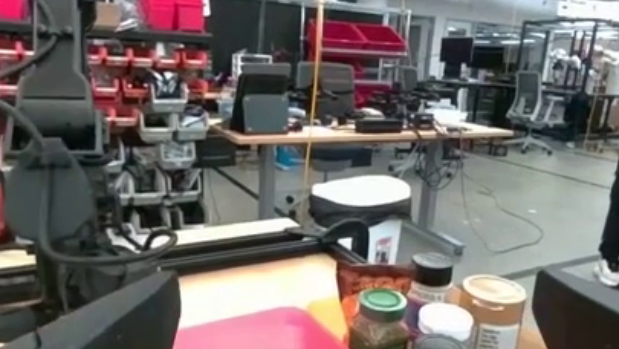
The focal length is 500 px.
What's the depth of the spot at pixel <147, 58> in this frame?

roughly 219.6 cm

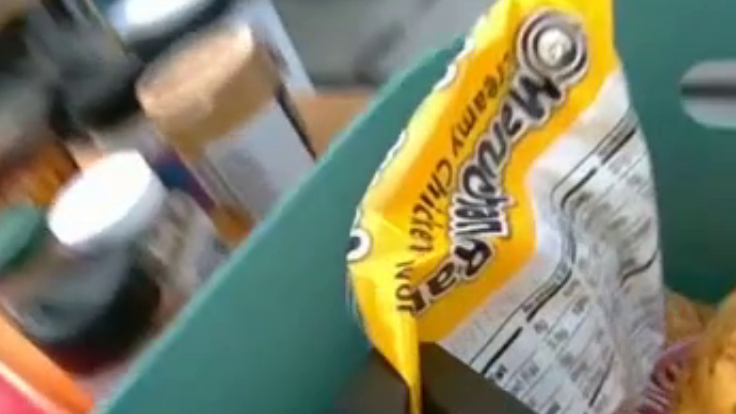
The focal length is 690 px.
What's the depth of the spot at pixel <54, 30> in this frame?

roughly 250.9 cm

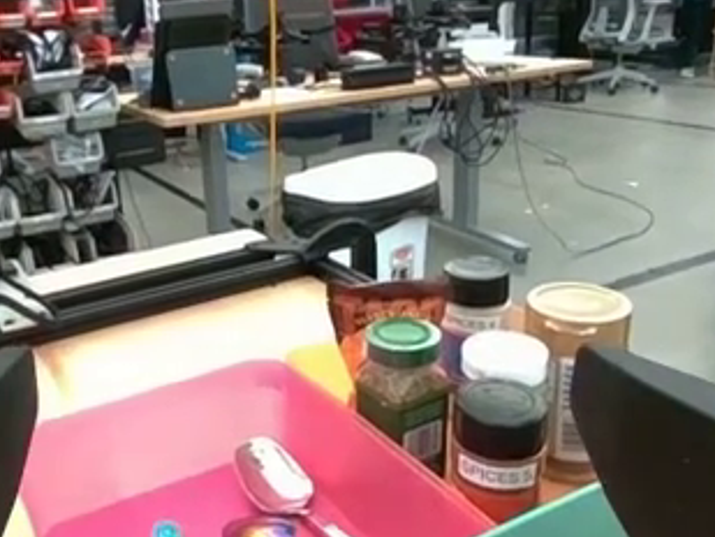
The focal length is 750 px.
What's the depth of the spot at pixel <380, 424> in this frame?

roughly 44.9 cm

